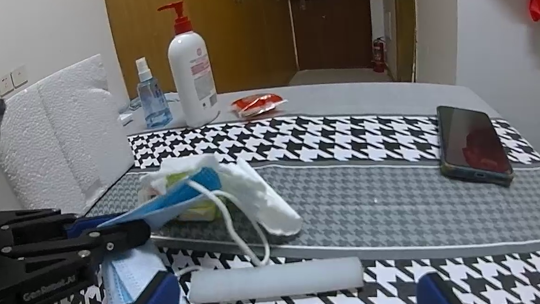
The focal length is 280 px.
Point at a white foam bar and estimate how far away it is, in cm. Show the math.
Location: (316, 276)
Edge pixels: (274, 264), (277, 298)
Size in pixels = √((277 - 274)² + (298 - 264)²) = 34 px
Physical size ≈ 2.1 cm
Distance = focal length · physical size / size in pixels = 280 · 2.1 / 34 = 17.3 cm
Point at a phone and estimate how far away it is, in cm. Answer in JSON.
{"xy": [473, 153], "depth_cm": 24.5}
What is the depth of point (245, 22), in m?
1.903
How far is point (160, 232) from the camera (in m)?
0.227
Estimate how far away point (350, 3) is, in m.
3.049
